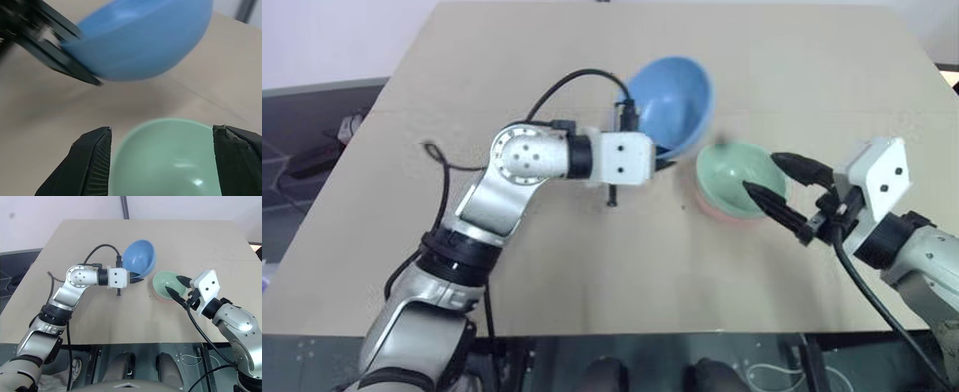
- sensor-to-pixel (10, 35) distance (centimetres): 21.0
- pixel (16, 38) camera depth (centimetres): 21.3
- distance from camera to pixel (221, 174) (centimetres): 8.9
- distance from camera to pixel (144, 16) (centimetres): 17.7
